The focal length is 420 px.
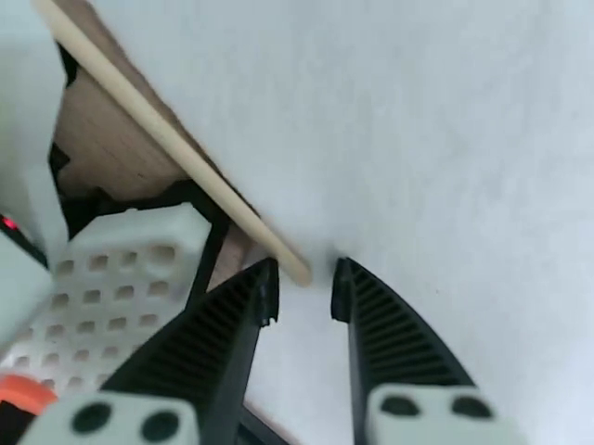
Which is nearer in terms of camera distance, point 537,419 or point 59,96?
point 59,96

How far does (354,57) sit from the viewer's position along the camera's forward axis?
0.094m

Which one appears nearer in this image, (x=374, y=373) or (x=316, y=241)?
(x=374, y=373)

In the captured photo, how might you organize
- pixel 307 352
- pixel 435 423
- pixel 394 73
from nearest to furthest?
pixel 435 423 < pixel 394 73 < pixel 307 352

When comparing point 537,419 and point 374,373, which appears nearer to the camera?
point 374,373

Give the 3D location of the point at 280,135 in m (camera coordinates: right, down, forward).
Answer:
(-0.006, -0.021, 0.102)

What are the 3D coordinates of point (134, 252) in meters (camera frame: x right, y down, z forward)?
(-0.040, 0.007, 0.097)

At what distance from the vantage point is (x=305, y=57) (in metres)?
0.094

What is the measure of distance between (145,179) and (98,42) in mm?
33

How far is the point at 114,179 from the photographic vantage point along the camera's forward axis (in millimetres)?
107

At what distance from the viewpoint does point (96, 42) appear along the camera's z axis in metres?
0.094

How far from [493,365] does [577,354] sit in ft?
0.087

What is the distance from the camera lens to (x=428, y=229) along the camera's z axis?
0.371 feet

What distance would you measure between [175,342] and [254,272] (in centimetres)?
2.9

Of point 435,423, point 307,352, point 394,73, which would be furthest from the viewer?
point 307,352

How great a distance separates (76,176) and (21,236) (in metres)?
0.033

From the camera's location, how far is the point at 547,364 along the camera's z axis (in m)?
0.135

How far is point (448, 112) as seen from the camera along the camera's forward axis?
0.099 metres

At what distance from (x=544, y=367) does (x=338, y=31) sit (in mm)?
121

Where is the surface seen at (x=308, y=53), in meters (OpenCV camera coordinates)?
(0.000, -0.038, 0.094)

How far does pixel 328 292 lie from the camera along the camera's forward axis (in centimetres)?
12.3

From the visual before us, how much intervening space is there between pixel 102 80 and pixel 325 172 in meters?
0.056

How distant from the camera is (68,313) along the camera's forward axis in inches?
4.06
